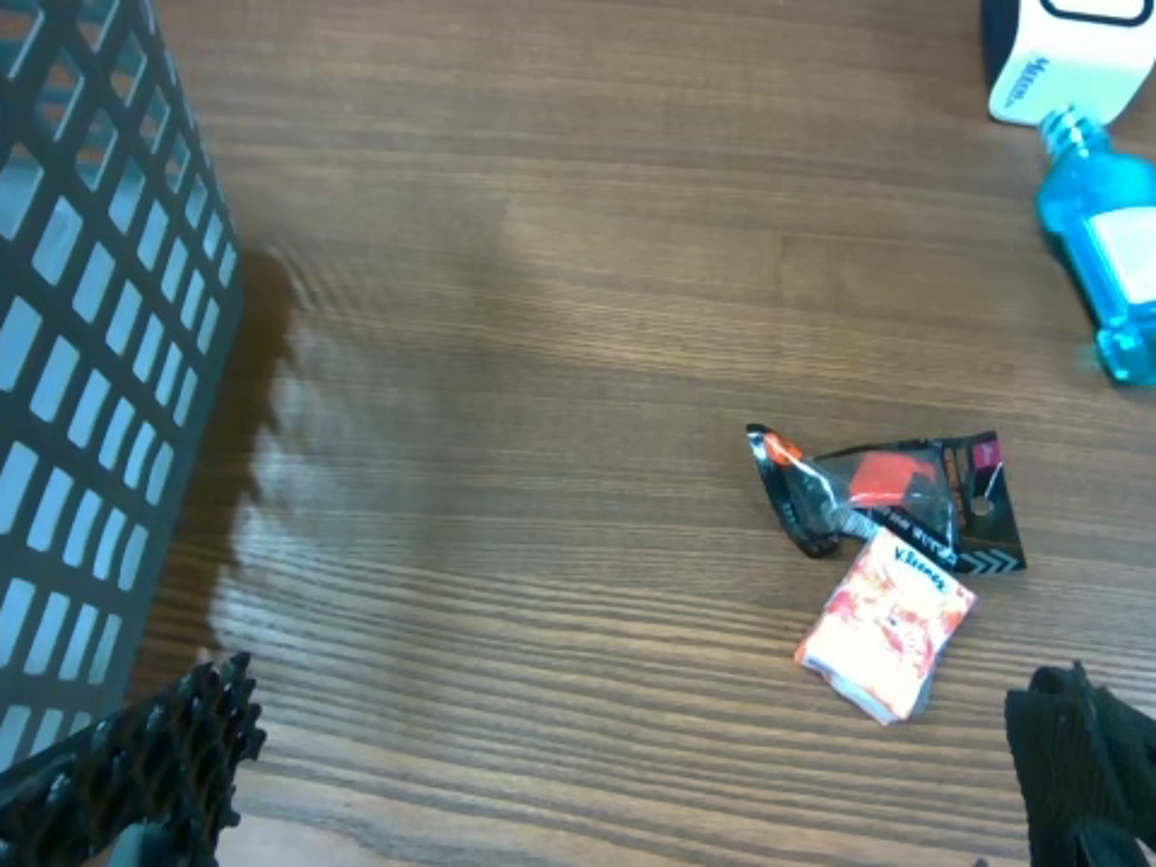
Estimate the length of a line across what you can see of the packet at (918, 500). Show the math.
Physical size ≈ 12.5 cm
Edges: (769, 495), (1009, 504)
Apparent size = √((1009 - 769)² + (504 - 495)²) = 240 px
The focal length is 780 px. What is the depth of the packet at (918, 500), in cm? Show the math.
Depth = focal length · physical size / apparent size = 780 · 12.5 / 240 = 40.6 cm
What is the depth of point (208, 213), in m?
0.343
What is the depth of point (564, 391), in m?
0.416
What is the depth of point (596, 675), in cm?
36.1
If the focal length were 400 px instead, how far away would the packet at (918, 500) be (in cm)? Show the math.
Depth = focal length · physical size / apparent size = 400 · 12.5 / 240 = 20.8 cm
